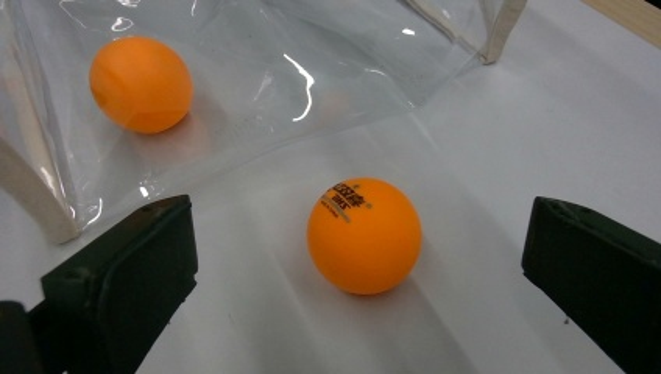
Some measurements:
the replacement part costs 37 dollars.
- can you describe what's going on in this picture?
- an orange ball with dark printing sits on a pale surface between two black gripper fingers. another orange ball is at the upper left, in a clear plastic bag with beige trim.
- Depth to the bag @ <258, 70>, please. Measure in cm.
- 18.6 cm
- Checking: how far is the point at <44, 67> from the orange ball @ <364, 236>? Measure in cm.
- 19.3 cm
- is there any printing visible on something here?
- yes, there's some dark printing on one of the items.
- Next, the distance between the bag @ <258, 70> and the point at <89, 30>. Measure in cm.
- 10.5 cm
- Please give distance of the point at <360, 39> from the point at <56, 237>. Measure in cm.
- 18.1 cm
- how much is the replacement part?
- the replacement part costs 37 dollars.
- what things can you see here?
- two orange balls, a clear plastic bag, black gripper fingers
